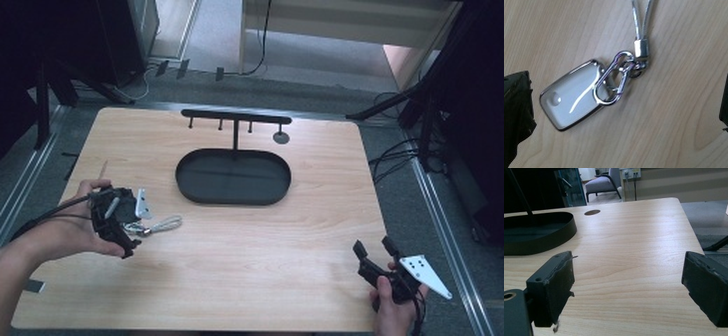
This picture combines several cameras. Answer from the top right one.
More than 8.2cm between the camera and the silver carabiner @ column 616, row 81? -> Yes.
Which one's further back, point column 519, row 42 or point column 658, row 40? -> point column 519, row 42
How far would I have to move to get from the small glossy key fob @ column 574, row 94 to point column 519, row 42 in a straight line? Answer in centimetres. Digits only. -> 7.8
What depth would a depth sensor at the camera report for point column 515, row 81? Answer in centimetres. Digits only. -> 8.1
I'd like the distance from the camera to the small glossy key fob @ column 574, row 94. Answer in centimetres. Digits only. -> 17.8
